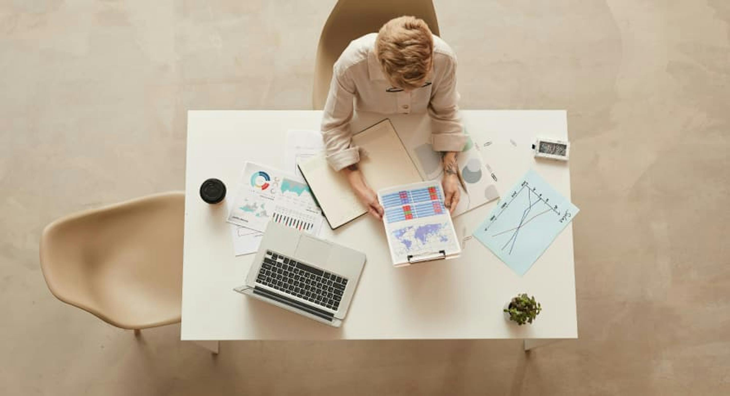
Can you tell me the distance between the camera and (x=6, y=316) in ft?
8.24

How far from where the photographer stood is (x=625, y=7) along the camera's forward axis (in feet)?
9.16

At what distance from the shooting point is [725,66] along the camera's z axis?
2764 millimetres

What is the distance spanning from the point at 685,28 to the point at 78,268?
2.87 metres

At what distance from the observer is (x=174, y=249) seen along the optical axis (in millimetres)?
2121

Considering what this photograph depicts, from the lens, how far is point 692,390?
252cm

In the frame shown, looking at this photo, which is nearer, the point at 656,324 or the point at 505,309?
the point at 505,309

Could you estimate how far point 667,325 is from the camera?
8.41ft

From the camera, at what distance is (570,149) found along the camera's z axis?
2.47 m

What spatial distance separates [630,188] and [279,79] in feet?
5.68

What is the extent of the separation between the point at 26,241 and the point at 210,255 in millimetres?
1285

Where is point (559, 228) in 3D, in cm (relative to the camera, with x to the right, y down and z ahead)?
(63, 10, 185)

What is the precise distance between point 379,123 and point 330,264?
19.8 inches

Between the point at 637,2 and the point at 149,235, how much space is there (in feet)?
8.18

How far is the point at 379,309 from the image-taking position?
1.80 m

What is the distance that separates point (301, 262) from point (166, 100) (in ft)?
4.46

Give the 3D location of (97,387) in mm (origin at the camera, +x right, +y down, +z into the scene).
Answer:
(-1158, 817, 2471)

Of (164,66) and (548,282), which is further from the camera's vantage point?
(164,66)

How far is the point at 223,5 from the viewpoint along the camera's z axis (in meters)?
2.76

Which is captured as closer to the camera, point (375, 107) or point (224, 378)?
point (375, 107)

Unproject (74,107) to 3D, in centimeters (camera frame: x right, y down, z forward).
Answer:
(-137, -43, 269)
